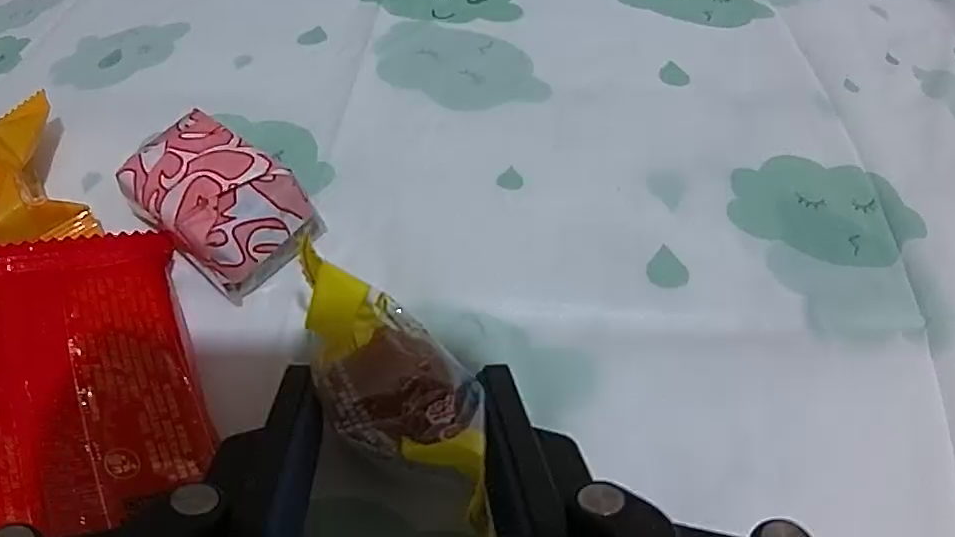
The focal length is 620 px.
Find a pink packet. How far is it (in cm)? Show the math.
Position in the image: (236, 212)
Edges: (177, 245), (263, 152)
Apparent size = sqrt((263 - 177)**2 + (245 - 152)**2) = 127 px
Real size ~ 3.1 cm
Distance from the camera = focal length * real size / apparent size = 620 * 3.1 / 127 = 15.1 cm
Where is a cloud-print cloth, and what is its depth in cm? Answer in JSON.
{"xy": [708, 149], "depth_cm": 17.1}
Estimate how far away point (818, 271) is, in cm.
13.8
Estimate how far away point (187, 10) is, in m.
0.260
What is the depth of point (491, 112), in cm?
19.0
